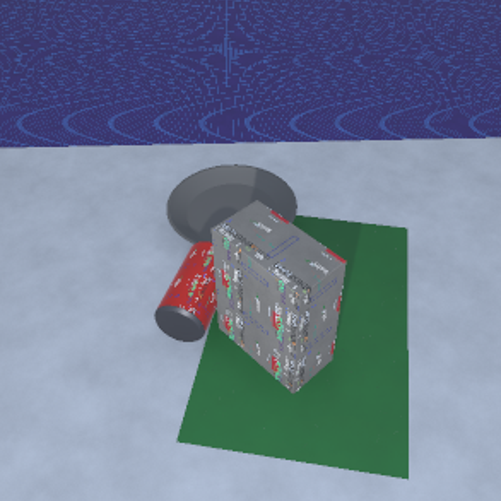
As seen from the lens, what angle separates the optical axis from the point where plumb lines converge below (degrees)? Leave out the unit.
44
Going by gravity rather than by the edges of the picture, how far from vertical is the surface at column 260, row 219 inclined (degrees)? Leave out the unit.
90
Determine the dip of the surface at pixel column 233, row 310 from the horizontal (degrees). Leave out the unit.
90
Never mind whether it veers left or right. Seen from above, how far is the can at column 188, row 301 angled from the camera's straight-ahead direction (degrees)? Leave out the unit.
19
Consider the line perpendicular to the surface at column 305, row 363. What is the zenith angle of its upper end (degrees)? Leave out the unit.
90
